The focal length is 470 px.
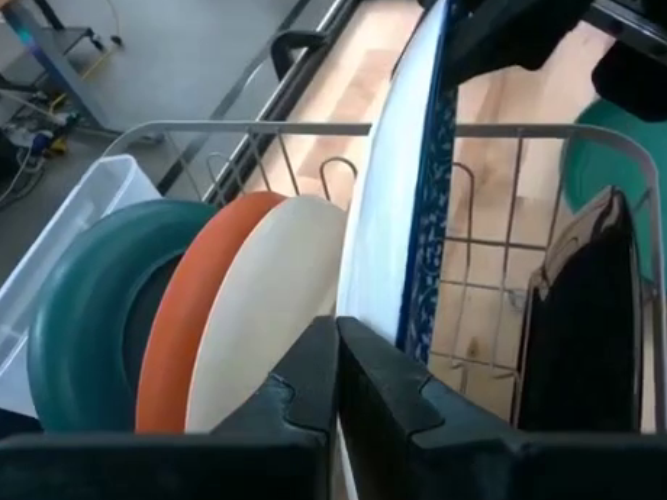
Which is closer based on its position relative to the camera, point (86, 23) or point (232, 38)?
point (232, 38)

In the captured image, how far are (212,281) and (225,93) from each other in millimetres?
2145

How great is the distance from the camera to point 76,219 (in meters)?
0.338

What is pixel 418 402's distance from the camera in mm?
67

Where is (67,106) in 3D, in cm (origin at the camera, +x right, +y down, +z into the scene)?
(-135.6, -73.3, 227.9)

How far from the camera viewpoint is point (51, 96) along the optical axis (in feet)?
7.670

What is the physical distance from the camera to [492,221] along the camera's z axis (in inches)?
16.47

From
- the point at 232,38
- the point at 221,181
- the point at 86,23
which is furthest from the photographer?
the point at 86,23

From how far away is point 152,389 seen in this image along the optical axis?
0.181 meters

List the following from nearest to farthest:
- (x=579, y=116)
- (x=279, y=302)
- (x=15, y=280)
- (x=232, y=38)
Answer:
1. (x=279, y=302)
2. (x=15, y=280)
3. (x=579, y=116)
4. (x=232, y=38)

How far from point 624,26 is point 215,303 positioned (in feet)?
0.670

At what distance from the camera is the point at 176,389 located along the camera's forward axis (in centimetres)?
18.0

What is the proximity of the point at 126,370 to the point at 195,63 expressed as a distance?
2.438 m

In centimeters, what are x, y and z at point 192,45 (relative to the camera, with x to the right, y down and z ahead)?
(-76.7, -110.7, 248.4)

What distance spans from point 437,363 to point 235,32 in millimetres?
2496

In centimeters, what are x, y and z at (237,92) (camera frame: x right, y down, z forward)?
(-44.6, -72.6, 213.2)

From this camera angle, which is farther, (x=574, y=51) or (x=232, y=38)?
(x=232, y=38)

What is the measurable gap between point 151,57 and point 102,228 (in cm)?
263.8

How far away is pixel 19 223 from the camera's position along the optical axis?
6.343 ft

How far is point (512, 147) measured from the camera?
459mm

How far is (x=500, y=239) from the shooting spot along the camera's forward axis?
1.330ft

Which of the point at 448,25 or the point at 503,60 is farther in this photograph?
the point at 503,60

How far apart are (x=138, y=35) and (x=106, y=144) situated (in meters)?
0.970
